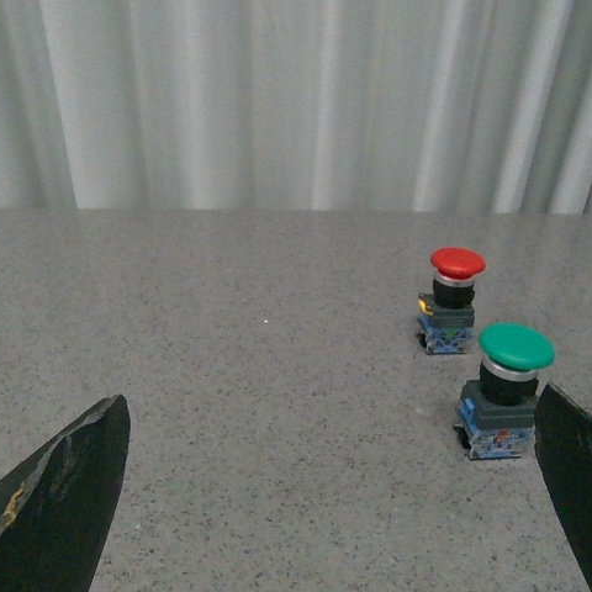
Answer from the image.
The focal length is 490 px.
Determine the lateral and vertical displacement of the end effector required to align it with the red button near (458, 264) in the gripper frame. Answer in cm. right 11.7 cm, then down 8.3 cm
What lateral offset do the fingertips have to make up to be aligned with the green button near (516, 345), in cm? right 11.6 cm
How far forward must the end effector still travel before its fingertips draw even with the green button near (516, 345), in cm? 13.5 cm
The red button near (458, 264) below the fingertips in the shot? no
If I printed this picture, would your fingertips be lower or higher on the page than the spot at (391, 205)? lower
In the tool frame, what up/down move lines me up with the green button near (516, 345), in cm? down 8.2 cm
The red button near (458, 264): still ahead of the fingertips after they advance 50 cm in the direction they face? no
